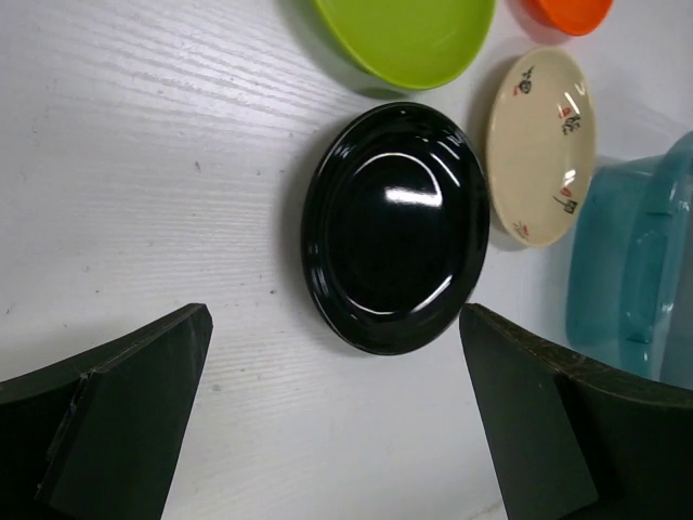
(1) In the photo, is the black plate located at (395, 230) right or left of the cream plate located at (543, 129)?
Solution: left
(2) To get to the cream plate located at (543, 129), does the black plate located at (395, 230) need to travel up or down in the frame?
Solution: up
